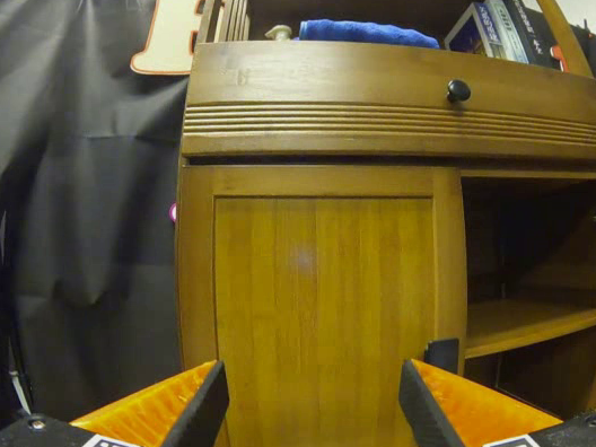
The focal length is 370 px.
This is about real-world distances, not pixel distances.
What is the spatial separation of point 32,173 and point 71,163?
96 millimetres

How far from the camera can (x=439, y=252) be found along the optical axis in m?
0.318

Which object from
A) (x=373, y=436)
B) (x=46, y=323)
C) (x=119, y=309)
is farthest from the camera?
(x=119, y=309)

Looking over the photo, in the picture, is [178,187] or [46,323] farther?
[46,323]

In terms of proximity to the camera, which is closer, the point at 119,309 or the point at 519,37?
the point at 519,37

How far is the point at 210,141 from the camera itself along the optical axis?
1.019 ft

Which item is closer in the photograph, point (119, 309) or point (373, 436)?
point (373, 436)

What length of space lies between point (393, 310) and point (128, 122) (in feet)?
2.123

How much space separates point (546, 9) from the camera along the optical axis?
0.398 metres

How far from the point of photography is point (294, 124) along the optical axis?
0.315 meters

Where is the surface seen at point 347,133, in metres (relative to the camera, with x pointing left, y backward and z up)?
(-0.044, -0.315, 0.092)

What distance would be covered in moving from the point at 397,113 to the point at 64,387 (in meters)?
0.744

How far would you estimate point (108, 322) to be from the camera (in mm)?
619

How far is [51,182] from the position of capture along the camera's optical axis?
567 mm

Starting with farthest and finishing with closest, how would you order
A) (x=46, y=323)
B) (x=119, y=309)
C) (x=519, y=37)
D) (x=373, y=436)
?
(x=119, y=309), (x=46, y=323), (x=519, y=37), (x=373, y=436)

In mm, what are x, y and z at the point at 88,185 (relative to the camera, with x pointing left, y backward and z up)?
(415, -625, 77)

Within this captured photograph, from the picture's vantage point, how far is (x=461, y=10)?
2.120 feet

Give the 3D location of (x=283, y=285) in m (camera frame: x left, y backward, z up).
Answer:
(0.013, -0.310, -0.061)

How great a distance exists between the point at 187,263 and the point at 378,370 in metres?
0.206

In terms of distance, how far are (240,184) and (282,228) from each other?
5.7cm

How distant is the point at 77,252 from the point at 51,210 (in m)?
0.102

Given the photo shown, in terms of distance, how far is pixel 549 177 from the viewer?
336mm

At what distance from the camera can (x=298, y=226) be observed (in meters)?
0.315
